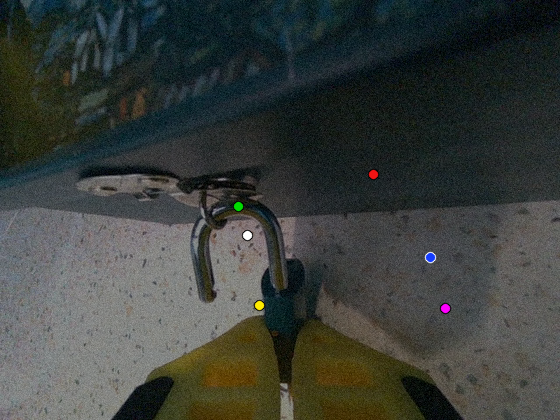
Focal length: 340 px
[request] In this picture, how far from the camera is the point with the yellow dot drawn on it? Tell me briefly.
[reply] It's 0.119 m away.
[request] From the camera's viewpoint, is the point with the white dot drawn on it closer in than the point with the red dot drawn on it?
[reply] No
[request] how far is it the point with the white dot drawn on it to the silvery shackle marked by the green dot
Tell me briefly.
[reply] Estimated: 0.050 m.
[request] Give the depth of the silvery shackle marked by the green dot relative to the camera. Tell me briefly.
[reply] It's roughly 0.077 m from the lens.
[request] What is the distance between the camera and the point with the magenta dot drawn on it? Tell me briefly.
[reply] Estimated at 0.085 m.
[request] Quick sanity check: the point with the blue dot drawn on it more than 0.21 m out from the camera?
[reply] No
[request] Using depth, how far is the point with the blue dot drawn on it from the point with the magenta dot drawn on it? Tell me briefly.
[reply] I get 0.013 m.
